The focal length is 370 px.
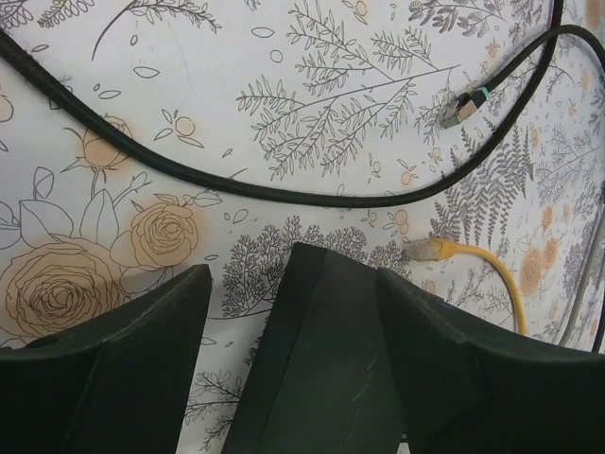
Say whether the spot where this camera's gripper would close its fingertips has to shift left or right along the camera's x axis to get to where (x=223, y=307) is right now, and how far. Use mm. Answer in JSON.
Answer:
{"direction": "left", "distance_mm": 31}

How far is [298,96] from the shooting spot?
0.176 m

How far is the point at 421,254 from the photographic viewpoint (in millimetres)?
233

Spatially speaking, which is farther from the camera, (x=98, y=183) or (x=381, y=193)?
(x=381, y=193)

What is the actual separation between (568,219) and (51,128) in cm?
44.6

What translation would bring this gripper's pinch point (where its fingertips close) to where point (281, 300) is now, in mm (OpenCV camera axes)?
(-5, 15, 27)

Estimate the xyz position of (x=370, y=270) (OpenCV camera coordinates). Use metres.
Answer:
(0.036, 0.019, 0.180)

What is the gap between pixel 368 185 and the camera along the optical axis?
0.686ft

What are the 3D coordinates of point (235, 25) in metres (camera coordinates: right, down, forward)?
(-0.025, -0.087, 0.155)

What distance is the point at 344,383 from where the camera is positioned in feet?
0.581

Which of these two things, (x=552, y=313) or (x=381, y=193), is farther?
(x=552, y=313)

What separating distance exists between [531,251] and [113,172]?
1.149 ft

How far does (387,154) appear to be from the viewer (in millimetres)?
215

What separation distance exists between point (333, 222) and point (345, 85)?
0.235 ft

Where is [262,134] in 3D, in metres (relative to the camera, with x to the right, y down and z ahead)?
(-0.015, -0.043, 0.168)

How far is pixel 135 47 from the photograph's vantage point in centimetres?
13.5

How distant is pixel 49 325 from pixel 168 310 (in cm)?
5.8

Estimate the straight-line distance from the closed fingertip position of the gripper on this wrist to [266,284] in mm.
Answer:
32

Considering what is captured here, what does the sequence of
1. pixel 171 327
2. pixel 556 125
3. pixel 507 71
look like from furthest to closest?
pixel 556 125 > pixel 507 71 > pixel 171 327

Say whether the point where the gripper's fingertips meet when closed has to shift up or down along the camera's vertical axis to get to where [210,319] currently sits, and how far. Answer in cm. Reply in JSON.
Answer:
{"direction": "down", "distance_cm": 2.1}

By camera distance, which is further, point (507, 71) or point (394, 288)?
point (507, 71)

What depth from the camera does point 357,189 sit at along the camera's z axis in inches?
8.05

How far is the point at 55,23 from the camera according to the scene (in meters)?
0.120

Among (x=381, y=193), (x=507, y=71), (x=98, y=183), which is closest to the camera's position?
(x=98, y=183)

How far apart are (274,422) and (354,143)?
0.141m

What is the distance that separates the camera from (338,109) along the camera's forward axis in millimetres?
191
